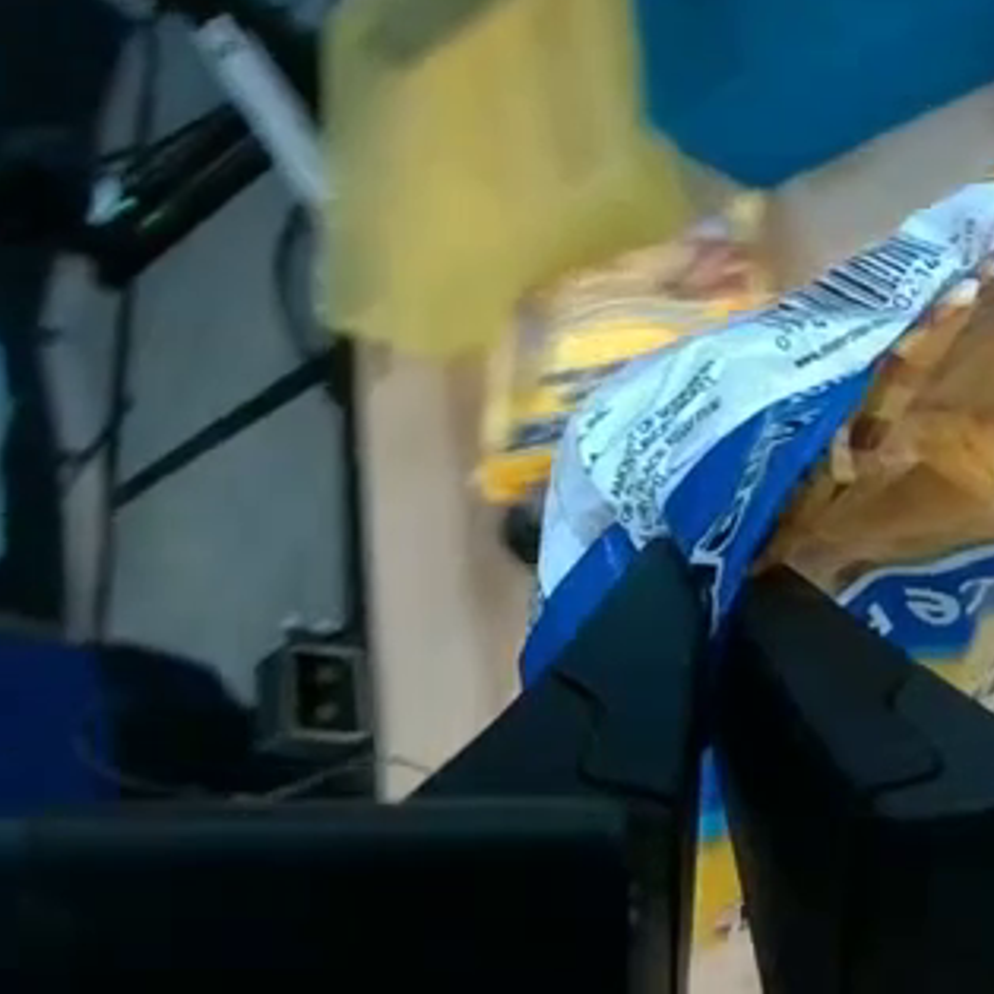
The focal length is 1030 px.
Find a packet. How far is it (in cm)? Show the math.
Position in the image: (622, 308)
Endpoints: (483, 437), (765, 201)
Size in the image = √((765 - 483)² + (437 - 201)²) = 368 px
Actual size ≈ 16.2 cm
Depth = focal length × actual size / size in the image = 1030 × 16.2 / 368 = 45.3 cm
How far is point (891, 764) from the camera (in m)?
0.06
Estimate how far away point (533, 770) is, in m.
0.06
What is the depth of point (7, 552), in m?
2.26
